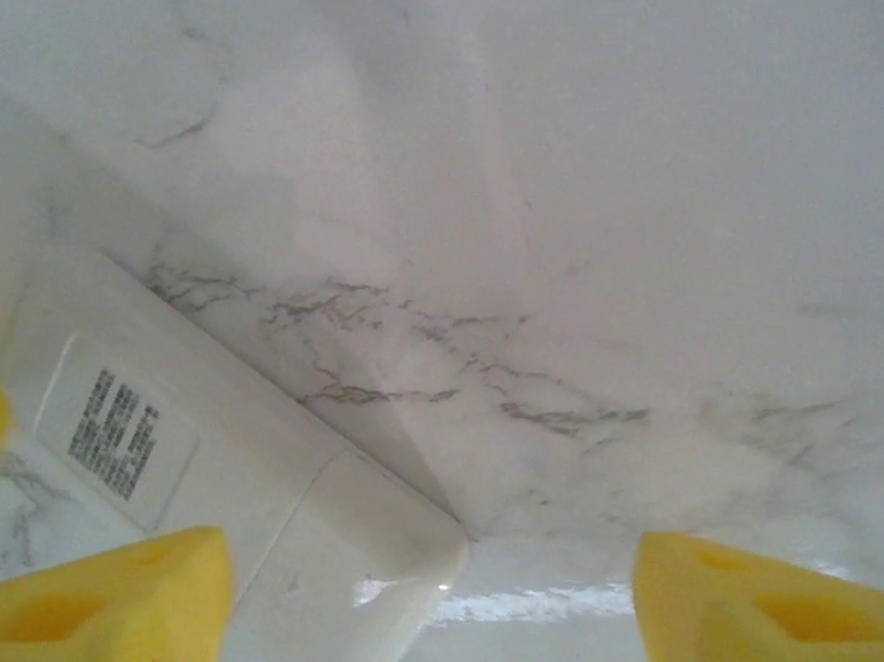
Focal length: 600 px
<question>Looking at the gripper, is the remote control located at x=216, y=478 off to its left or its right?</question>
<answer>Left</answer>
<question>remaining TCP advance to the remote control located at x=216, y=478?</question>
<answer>About 1.4 inches</answer>
